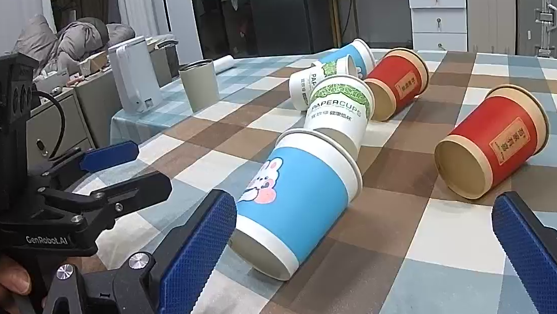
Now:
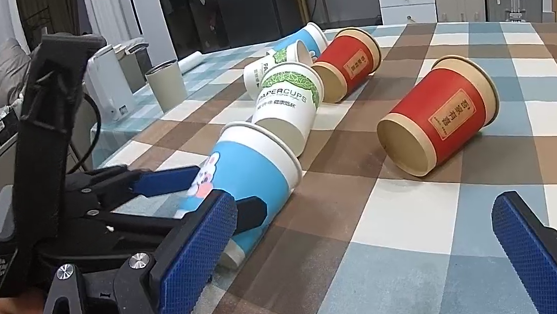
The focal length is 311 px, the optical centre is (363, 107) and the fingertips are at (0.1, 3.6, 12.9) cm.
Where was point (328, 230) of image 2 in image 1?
[383, 245]
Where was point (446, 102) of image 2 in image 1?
[505, 128]
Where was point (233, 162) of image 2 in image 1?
[296, 169]
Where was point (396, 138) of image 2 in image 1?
[454, 159]
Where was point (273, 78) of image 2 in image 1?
[328, 89]
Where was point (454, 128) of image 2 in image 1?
[510, 154]
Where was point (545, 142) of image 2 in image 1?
out of view
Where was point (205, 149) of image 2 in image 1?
[246, 153]
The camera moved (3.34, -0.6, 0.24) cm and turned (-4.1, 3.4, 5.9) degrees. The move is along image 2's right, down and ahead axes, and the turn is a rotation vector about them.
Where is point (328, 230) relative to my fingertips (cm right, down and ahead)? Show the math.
Same point in image 1: (383, 245)
Lens distortion: too large to triangulate
Estimated depth ≈ 20.0 cm
Right of the camera ≈ -2.4 cm
Down from the camera ≈ 8.4 cm
From the fingertips = (right, down, depth) − fingertips = (-2.4, 8.4, 20.0) − (0.1, 3.6, 12.9) = (-2.5, 4.8, 7.1) cm
Between the fingers? no
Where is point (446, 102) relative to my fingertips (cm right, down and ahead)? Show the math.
Same point in image 1: (505, 128)
Lens distortion: too large to triangulate
Estimated depth ≈ 22.3 cm
Right of the camera ≈ 6.1 cm
Down from the camera ≈ -0.4 cm
From the fingertips = (right, down, depth) − fingertips = (6.1, -0.4, 22.3) − (0.1, 3.6, 12.9) = (6.0, -4.0, 9.4) cm
Between the fingers? no
